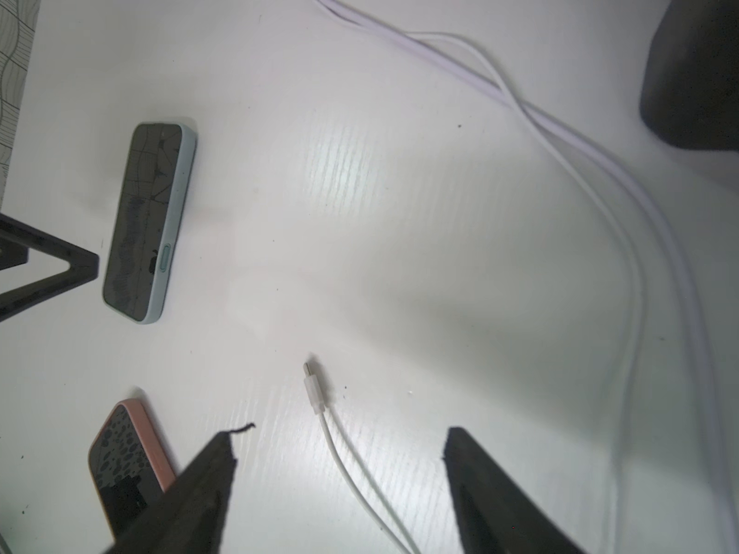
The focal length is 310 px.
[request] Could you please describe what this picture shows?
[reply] It shows a pale, whitish surface with two phones, a white cable with a small connector, more cables running along the right side, and dark gripper parts at the edges.
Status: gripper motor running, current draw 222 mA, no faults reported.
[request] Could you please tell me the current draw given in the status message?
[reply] It is 222 mA.
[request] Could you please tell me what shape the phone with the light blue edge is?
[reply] It is a flat rectangle with rounded corners.
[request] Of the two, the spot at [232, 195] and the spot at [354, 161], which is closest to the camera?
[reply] The spot at [354, 161].
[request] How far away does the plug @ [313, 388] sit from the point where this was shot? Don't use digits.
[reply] Seventeen centimetres.
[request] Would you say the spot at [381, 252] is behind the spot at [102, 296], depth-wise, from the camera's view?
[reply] No.
